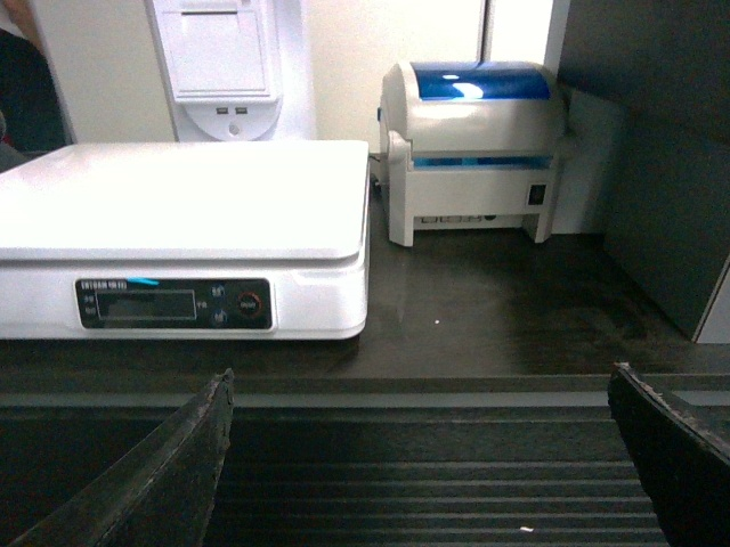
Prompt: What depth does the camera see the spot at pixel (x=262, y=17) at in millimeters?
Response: 514

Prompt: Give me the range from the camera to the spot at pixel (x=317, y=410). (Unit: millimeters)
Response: 332

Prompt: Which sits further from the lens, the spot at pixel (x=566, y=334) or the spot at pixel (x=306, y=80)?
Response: spot at pixel (x=306, y=80)

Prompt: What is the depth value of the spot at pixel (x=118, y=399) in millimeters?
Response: 325

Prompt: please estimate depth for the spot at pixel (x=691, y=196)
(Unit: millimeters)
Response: 338

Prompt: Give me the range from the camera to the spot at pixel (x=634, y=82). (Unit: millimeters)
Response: 307

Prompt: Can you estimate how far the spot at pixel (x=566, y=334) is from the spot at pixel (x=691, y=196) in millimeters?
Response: 136

